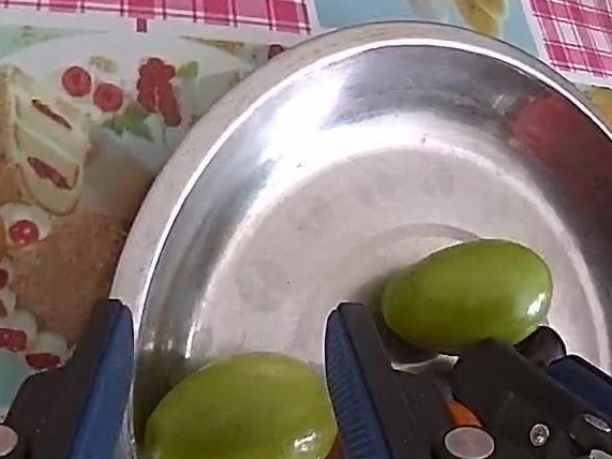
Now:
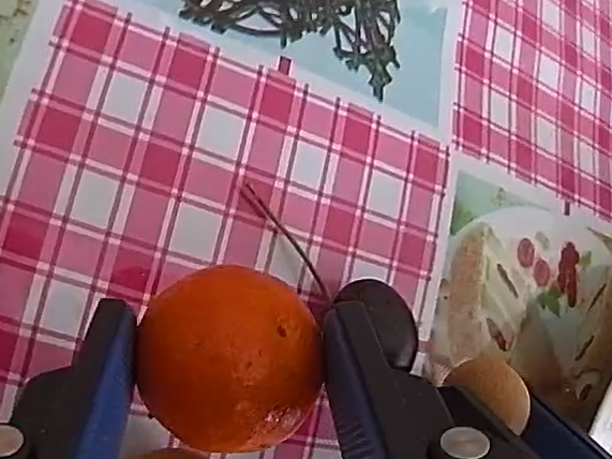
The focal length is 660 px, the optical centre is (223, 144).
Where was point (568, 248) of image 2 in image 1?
[151, 64]
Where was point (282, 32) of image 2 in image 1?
out of view
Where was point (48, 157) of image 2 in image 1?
out of view
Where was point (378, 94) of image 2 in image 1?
out of view
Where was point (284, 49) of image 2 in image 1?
out of view
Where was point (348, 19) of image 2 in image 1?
out of view
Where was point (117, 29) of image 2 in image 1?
out of view
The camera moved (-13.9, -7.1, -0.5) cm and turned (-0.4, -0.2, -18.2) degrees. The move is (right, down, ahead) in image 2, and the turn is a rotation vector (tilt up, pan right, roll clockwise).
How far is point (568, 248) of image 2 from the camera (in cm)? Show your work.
In image 1: (151, 64)
Lens distortion: too large to triangulate
Estimated depth ≈ 21.5 cm
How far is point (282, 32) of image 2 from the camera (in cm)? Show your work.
In image 1: out of view, so can't triangulate
Estimated depth ≈ 18.3 cm
